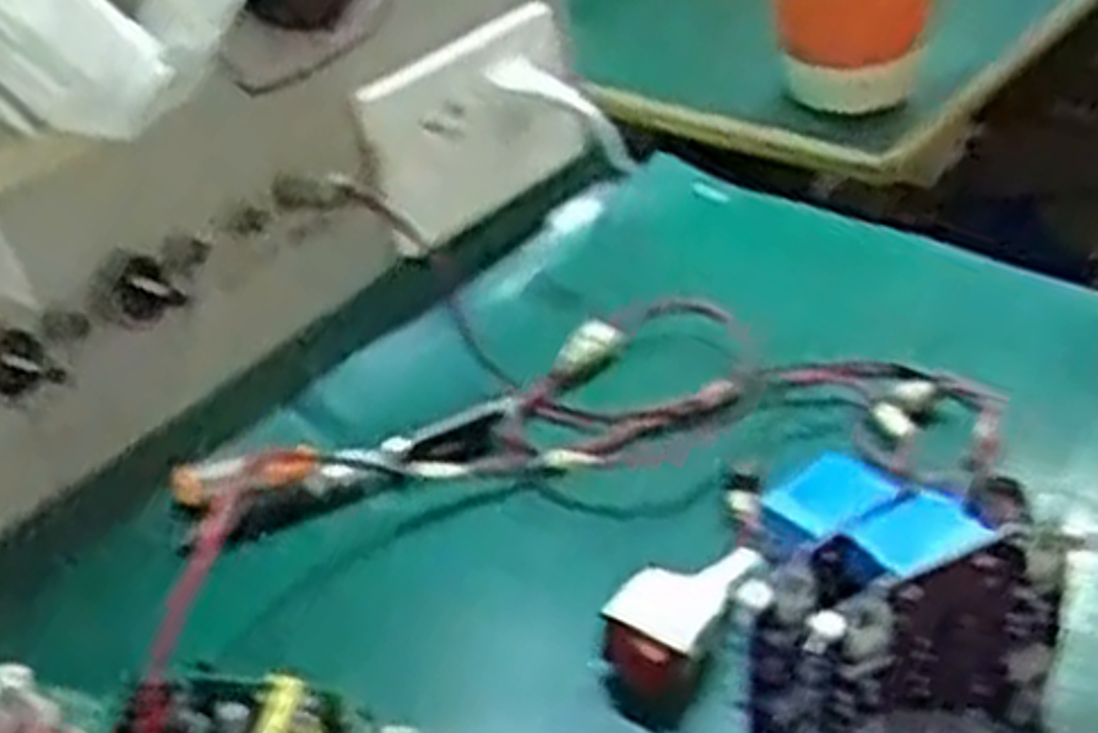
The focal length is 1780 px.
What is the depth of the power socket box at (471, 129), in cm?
78.4
